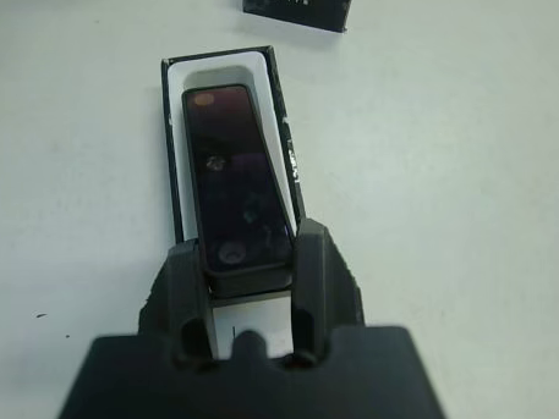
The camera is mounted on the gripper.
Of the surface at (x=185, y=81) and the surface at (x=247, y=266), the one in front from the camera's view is the surface at (x=247, y=266).
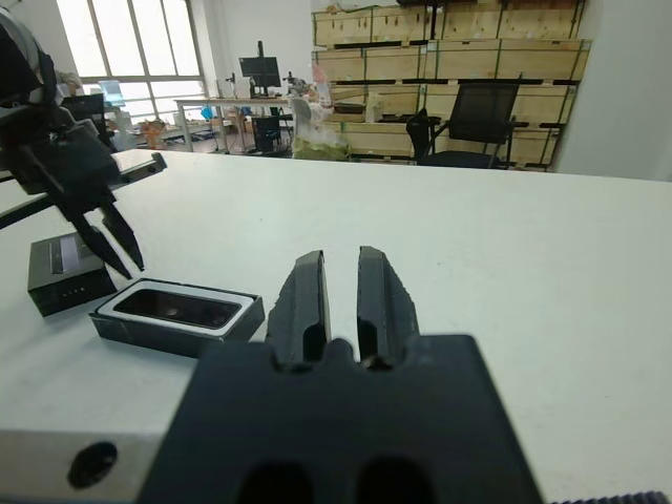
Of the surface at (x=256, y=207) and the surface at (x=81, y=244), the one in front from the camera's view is the surface at (x=81, y=244).
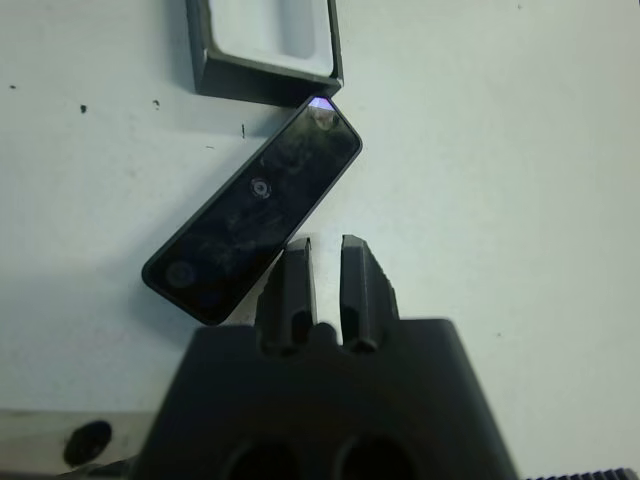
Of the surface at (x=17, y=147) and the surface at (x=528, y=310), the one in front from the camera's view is the surface at (x=17, y=147).
